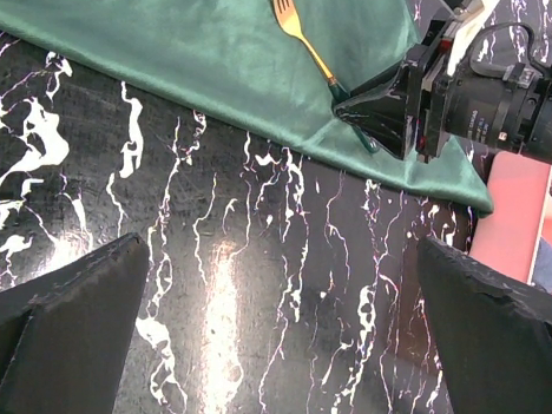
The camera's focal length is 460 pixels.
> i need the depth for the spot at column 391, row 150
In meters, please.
I'd say 0.390 m.
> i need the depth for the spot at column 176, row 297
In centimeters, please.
The spot at column 176, row 297 sits about 32.5 cm away.
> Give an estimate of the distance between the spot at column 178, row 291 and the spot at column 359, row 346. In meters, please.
Around 0.202 m, point to point.
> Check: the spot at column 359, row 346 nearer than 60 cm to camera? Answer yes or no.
yes
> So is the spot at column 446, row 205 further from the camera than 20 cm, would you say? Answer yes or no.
yes
